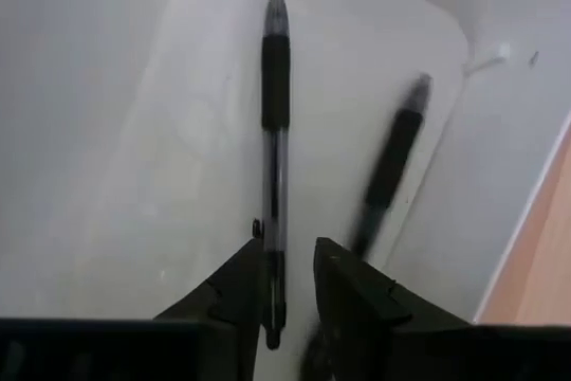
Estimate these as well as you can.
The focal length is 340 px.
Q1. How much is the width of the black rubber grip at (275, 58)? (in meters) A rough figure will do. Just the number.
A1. 0.01

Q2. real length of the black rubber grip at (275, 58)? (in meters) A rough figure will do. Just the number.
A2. 0.04

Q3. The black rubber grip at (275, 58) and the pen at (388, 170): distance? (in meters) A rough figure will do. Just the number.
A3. 0.07

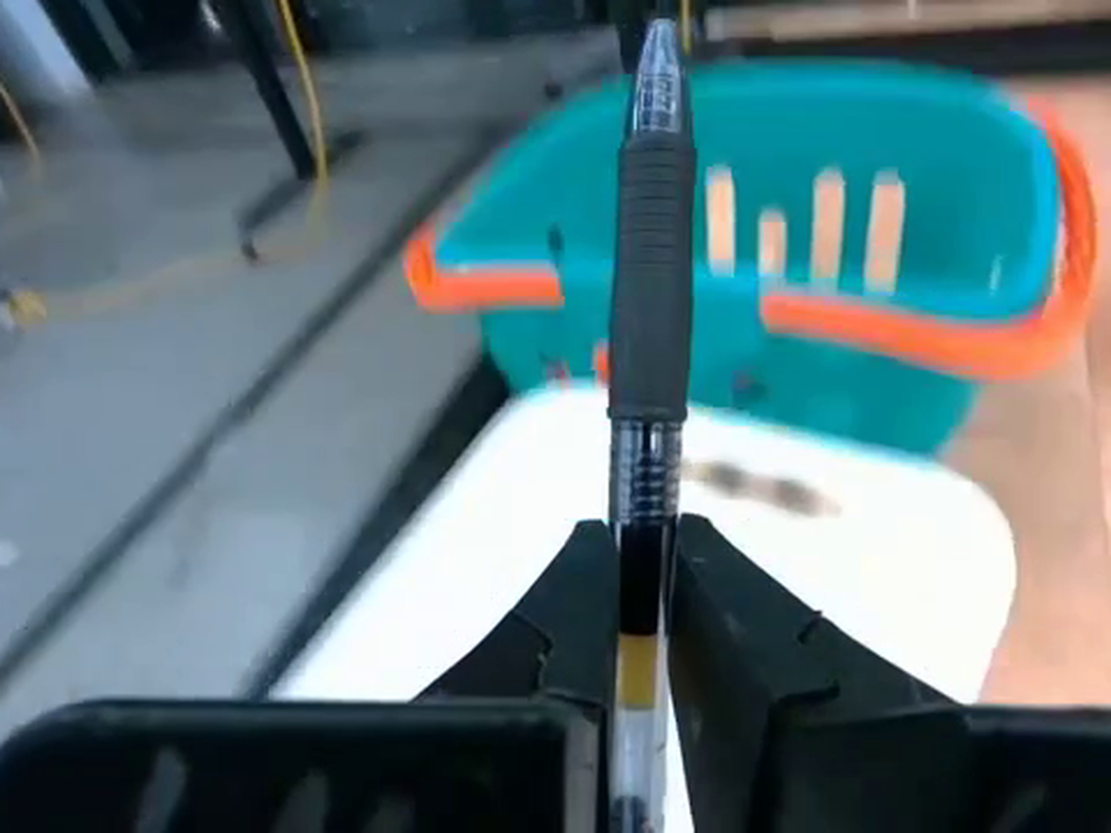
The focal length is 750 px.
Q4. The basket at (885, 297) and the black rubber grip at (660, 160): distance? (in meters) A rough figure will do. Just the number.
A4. 0.14

